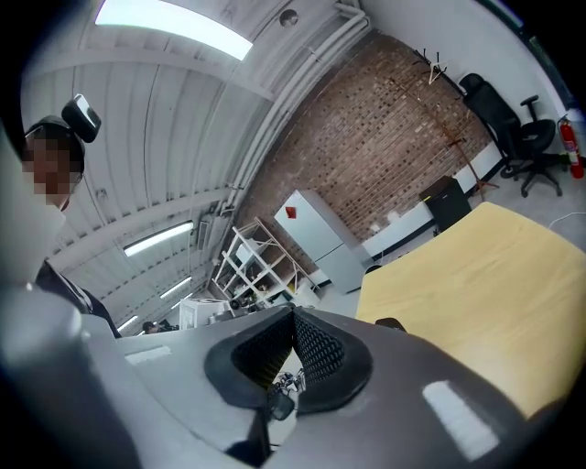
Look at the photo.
[request] distance from camera to the spot at pixel (193, 127) (meters)?
[reply] 1.17 m.
[request] Which is farther from the spot the photo was taken from, the spot at pixel (308, 193) or the spot at pixel (405, 271)?
[reply] The spot at pixel (308, 193).
[request] How far into the scene is the spot at pixel (248, 194), counting from the camera (meters)?
[reply] 2.67 m.
